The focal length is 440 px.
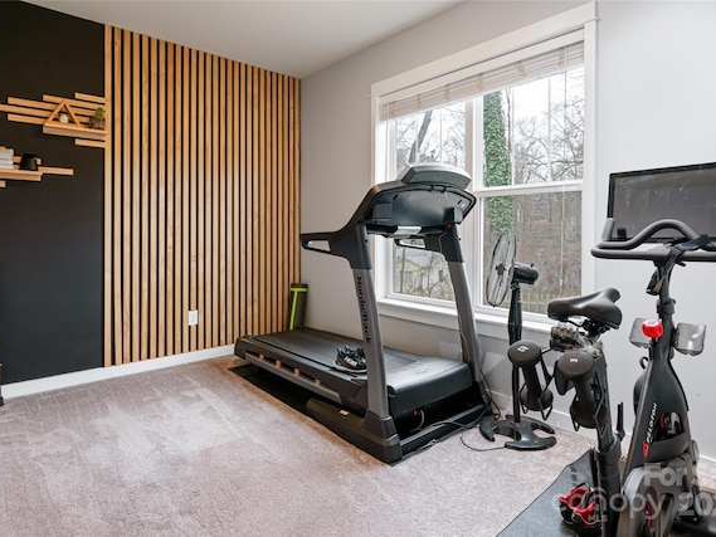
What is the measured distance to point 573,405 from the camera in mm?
1449

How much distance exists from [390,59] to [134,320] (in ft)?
9.97

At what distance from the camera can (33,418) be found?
2.82 metres

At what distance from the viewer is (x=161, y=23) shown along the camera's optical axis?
3.48 metres

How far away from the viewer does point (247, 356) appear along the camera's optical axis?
363cm

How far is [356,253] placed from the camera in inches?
93.0

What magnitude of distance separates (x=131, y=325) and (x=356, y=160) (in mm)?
2390

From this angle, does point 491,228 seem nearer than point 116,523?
No

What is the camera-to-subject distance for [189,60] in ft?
13.0

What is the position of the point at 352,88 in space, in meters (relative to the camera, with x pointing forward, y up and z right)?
(4.01, 1.64, -0.04)

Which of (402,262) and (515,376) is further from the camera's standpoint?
(402,262)

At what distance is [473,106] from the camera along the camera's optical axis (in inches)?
121

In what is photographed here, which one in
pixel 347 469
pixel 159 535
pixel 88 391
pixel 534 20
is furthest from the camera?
pixel 88 391

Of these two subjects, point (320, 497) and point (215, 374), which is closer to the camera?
point (320, 497)

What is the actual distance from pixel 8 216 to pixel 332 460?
2.85 metres

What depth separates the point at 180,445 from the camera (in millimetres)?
2457

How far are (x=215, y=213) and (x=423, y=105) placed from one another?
2.14 m

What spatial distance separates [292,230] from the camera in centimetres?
471

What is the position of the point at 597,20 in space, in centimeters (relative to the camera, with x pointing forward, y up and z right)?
(237, 136, 131)

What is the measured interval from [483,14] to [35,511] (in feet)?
11.9

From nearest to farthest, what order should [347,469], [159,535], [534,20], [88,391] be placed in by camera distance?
1. [159,535]
2. [347,469]
3. [534,20]
4. [88,391]

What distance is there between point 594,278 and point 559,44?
1371 millimetres

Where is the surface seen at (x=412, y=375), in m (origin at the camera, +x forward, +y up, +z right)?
(2.60, -0.63, 0.32)
